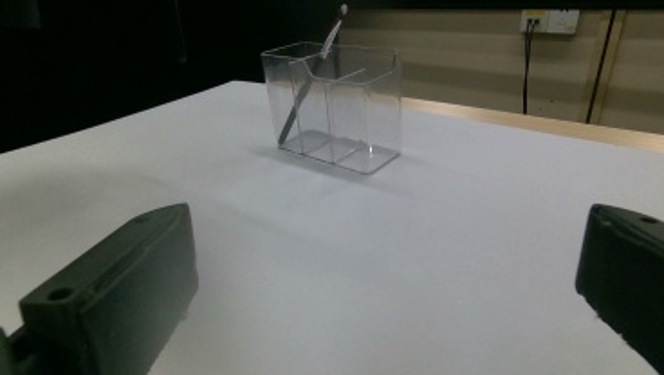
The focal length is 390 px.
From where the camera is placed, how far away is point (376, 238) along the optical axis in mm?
275

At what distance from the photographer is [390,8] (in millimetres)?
1364

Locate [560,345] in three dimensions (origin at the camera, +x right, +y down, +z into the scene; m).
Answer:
(0.113, 0.078, 0.187)

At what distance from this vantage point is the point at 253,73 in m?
1.102

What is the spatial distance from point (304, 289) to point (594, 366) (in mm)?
155

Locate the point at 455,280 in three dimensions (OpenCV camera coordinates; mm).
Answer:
(75, 56, 232)

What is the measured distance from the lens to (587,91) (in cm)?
129.3

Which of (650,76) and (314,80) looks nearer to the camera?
(314,80)

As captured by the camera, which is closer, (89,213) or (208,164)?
(89,213)

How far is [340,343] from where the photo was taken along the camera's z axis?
0.203m

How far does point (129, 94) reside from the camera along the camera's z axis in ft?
2.797

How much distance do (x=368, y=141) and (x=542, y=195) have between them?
0.481 ft

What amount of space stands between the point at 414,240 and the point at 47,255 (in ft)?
0.884

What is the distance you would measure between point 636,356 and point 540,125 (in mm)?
350

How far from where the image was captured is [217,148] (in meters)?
0.445

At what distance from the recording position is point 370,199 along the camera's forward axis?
0.321 meters

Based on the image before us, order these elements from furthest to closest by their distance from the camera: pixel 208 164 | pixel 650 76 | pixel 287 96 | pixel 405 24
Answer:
pixel 405 24 → pixel 650 76 → pixel 208 164 → pixel 287 96

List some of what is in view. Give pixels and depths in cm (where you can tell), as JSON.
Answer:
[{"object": "organizer", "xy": [338, 105], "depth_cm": 34.0}, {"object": "leaning brush", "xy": [316, 74]}]
